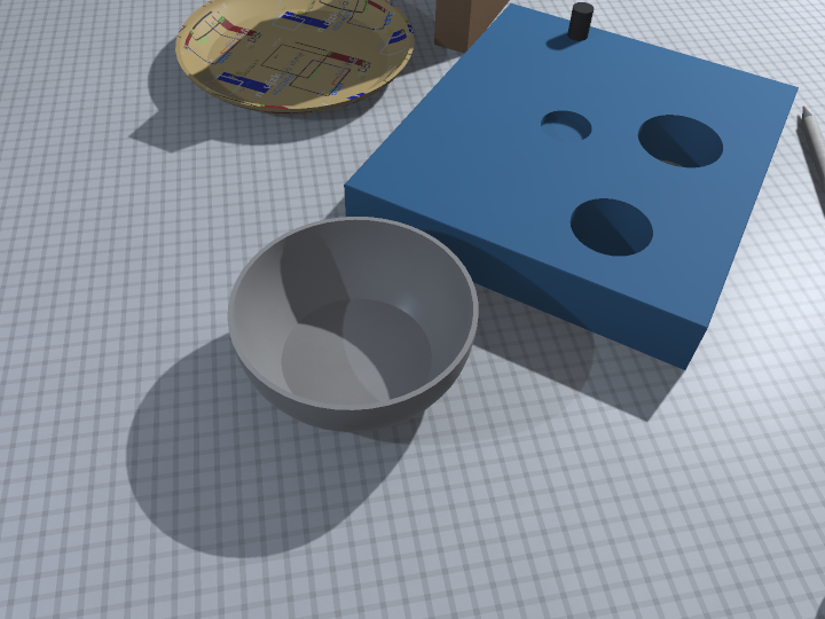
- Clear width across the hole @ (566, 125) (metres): 0.030
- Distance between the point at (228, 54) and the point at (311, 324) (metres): 0.250
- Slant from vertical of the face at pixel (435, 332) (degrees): 45
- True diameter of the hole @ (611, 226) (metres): 0.042
